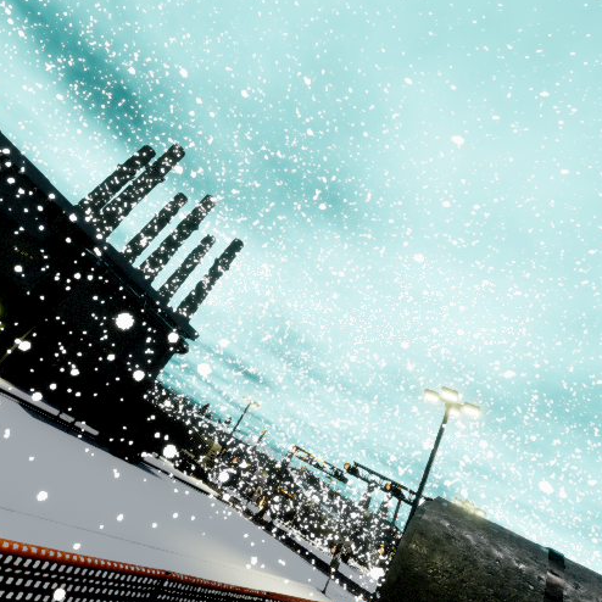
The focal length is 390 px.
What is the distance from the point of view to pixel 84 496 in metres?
12.5

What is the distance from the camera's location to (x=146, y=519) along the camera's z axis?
14.6 meters

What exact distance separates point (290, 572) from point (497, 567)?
24.0 metres

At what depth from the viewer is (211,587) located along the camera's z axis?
634 centimetres

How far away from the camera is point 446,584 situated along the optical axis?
11.8 ft

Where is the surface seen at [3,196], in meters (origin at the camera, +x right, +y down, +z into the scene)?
(-17.72, -6.24, 22.96)

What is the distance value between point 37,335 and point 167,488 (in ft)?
43.0

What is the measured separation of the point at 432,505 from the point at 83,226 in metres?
27.8

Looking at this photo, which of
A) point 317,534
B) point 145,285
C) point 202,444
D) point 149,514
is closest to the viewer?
point 149,514

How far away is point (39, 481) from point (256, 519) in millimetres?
32556

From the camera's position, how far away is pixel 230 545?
1993 cm

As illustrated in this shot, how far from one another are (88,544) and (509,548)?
27.0ft

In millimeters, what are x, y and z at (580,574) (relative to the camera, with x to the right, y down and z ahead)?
(2559, 2494, 3670)

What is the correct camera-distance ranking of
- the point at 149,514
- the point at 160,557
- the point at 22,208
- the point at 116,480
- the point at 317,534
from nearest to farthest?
1. the point at 160,557
2. the point at 149,514
3. the point at 116,480
4. the point at 22,208
5. the point at 317,534

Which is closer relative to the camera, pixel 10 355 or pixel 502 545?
pixel 502 545

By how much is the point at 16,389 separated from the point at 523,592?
2827cm

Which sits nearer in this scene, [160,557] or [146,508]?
[160,557]

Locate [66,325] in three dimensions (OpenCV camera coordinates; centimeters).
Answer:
(-1656, 170, 2760)

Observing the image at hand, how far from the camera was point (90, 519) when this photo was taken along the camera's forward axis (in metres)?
10.8

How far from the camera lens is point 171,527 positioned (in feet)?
51.9

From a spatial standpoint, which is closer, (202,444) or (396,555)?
(396,555)

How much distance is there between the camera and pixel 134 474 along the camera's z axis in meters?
22.6

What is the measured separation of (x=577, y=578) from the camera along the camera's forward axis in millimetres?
3603
